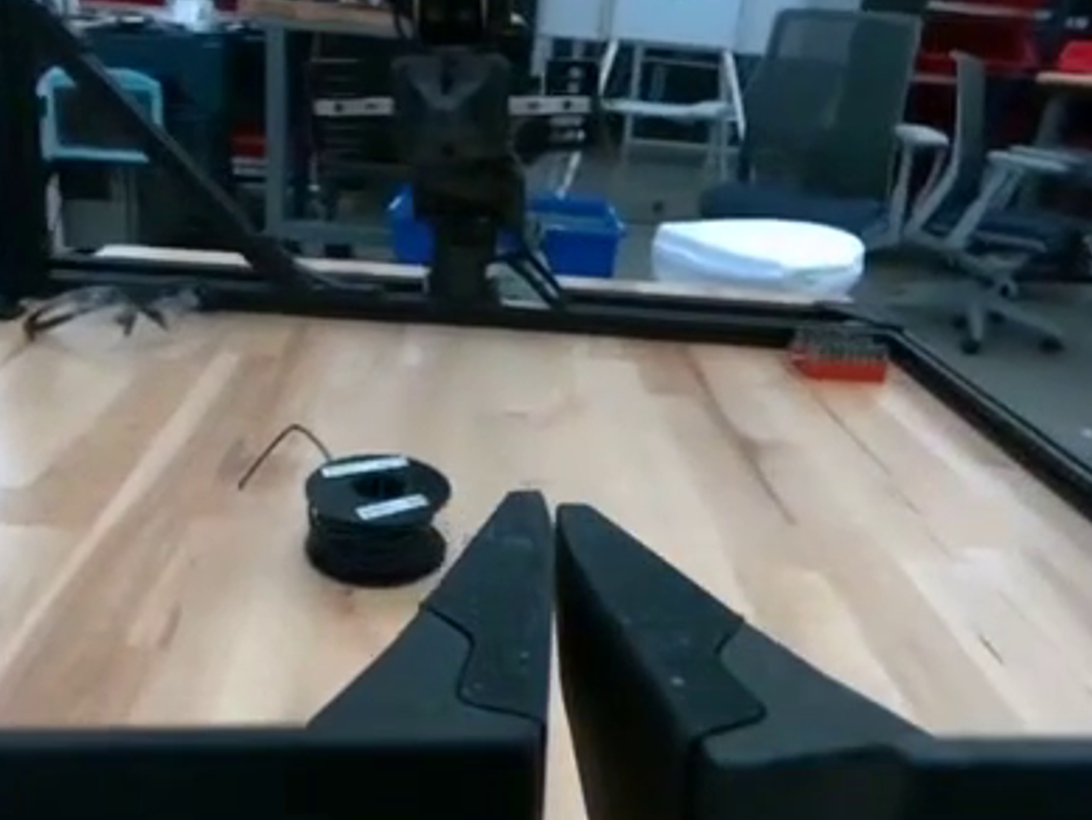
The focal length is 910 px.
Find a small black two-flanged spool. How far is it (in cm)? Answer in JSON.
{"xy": [380, 492], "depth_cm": 42.3}
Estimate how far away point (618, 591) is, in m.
0.080
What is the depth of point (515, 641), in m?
0.070
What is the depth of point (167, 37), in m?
2.394
